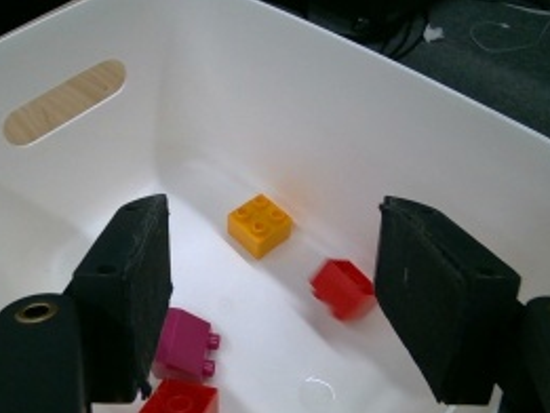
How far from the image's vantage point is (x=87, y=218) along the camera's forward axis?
318 millimetres

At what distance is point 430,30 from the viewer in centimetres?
159.0

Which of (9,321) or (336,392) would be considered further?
(336,392)

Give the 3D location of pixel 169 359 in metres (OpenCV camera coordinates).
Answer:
(-0.055, 0.079, 0.231)

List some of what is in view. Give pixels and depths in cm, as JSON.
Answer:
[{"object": "red brick", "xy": [340, 287], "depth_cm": 27.3}, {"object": "white bin", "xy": [443, 100], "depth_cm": 19.3}]

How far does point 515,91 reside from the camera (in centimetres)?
139.4

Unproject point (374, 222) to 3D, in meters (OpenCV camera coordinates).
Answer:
(0.056, 0.009, 0.267)

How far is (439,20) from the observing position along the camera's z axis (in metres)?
1.638

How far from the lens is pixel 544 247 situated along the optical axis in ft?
0.593

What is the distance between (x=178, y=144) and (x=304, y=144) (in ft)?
0.385

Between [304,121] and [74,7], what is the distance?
0.458 feet

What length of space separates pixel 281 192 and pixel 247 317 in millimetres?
89

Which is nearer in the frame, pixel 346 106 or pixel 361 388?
pixel 346 106

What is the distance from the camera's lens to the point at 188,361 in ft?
0.780

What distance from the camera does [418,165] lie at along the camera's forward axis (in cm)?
22.1

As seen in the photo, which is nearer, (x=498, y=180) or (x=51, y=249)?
(x=498, y=180)

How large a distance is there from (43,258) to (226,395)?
0.150m

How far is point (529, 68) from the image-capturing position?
1464 mm
